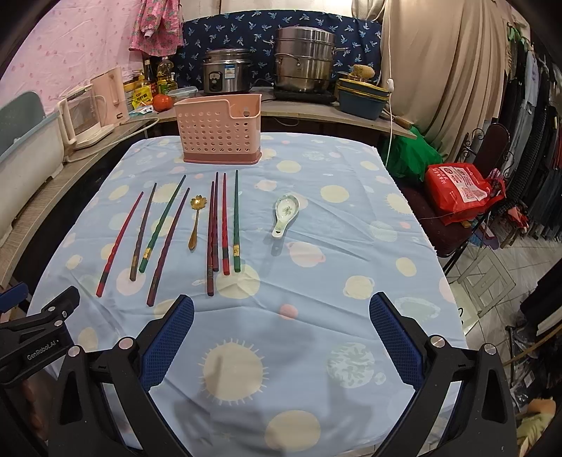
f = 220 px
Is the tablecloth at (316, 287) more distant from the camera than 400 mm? No.
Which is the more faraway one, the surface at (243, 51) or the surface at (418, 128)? The surface at (418, 128).
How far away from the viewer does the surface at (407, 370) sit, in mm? 62 mm.
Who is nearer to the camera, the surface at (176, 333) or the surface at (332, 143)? The surface at (176, 333).
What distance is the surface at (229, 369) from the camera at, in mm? 181 mm.
